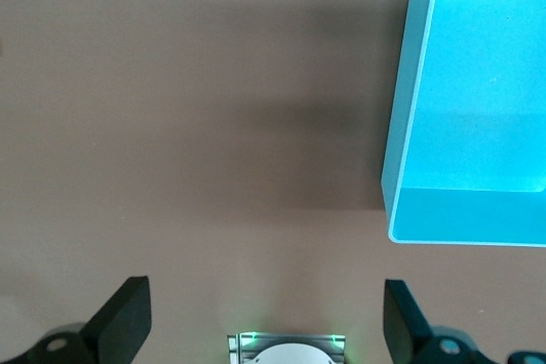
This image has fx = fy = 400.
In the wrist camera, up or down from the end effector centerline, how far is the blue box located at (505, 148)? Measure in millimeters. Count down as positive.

-17

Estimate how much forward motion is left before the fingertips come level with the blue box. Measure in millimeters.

338

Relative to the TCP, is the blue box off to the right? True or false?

True.

